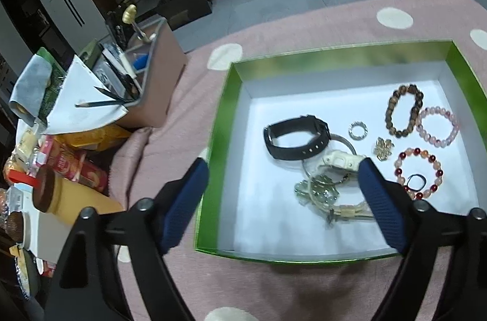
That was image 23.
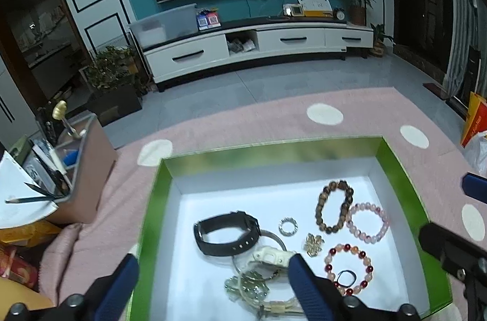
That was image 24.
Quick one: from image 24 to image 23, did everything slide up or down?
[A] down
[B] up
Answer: B
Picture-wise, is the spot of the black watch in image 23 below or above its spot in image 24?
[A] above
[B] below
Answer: A
